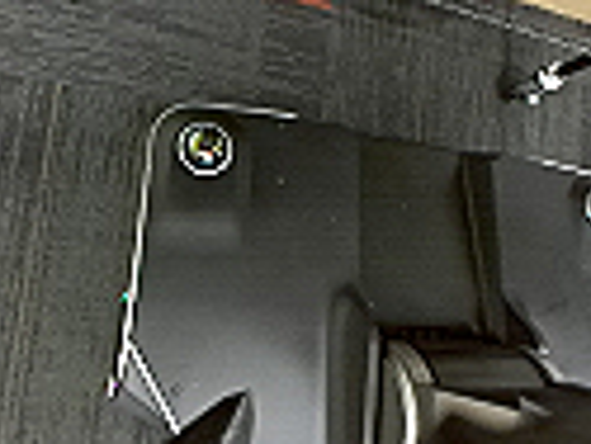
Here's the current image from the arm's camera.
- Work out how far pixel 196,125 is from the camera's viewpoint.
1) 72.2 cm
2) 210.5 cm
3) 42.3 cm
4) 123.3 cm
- 3
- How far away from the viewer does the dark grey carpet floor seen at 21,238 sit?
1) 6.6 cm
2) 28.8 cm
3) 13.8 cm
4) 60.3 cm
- 4
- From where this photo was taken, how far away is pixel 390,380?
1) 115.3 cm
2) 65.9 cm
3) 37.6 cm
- 3
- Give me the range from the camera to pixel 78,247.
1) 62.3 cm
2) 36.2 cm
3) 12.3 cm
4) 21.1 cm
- 1
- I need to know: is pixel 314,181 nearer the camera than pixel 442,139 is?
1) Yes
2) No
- 1
